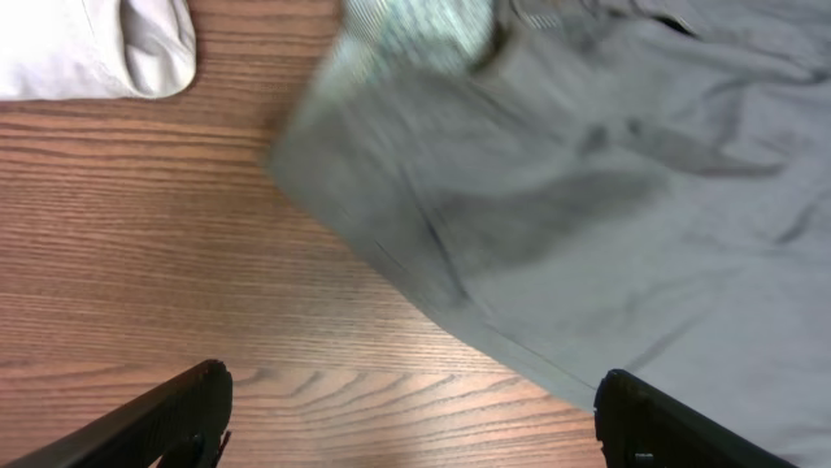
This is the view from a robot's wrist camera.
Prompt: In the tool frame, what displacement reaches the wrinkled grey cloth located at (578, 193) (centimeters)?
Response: It's 10.1 cm to the right, 2.0 cm down and 17.8 cm forward in the gripper's frame.

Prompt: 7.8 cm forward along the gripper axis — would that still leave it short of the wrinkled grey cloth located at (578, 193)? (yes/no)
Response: Yes

